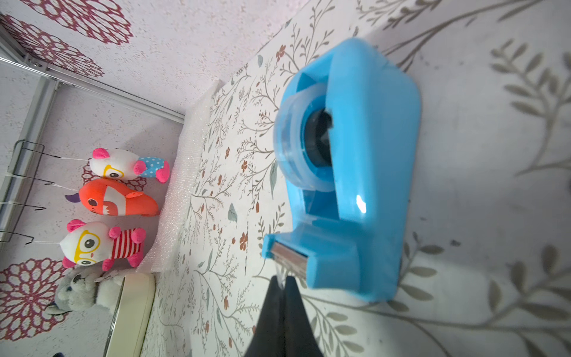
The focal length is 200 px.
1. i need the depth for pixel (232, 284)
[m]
0.198 metres
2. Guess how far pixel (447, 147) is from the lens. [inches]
3.2 inches
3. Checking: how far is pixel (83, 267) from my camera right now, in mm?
592 millimetres
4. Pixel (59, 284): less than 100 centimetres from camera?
yes
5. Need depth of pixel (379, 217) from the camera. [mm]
75 millimetres
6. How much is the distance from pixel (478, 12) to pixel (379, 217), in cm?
8.9 centimetres
